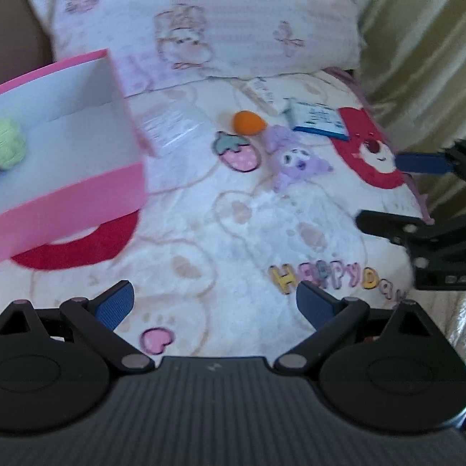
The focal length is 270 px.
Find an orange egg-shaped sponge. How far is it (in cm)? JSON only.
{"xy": [247, 122], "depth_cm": 39.3}
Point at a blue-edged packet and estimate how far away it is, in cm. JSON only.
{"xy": [317, 118], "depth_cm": 44.4}
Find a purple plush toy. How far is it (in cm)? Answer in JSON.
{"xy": [295, 161], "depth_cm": 37.9}
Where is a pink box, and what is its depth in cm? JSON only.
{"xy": [73, 194], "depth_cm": 22.2}
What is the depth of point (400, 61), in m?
0.605
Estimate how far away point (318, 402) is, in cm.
4.4
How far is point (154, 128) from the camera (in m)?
0.365
